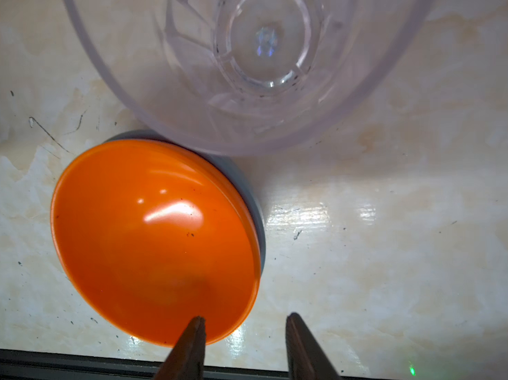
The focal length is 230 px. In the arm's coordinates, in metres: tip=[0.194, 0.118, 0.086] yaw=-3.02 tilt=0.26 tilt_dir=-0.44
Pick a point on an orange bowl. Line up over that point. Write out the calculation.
Orange bowl: pixel (153, 242)
Where the gripper would land: (251, 291)
Error right in the picture ≈ -0.073 m
Error up in the picture ≈ -0.001 m
Picture right, in the arm's axes = (cos(yaw), sin(yaw)) = (cos(-3.02), sin(-3.02)) = (-0.993, -0.121)
Picture up, in the arm's axes = (-sin(yaw), cos(yaw)) = (0.121, -0.993)
Move = error right × picture right + error up × picture up = -0.073 × (-0.993, -0.121) + (-0.001) × (0.121, -0.993) = (0.072, 0.010) m
Target = tip + move = (0.194, 0.118) + (0.072, 0.010) = (0.266, 0.128) m
Length of the move = √(0.072² + 0.010²) = 0.073 m
Already lined up (within 0.02 m)? 0.073 ≥ 0.02, so no
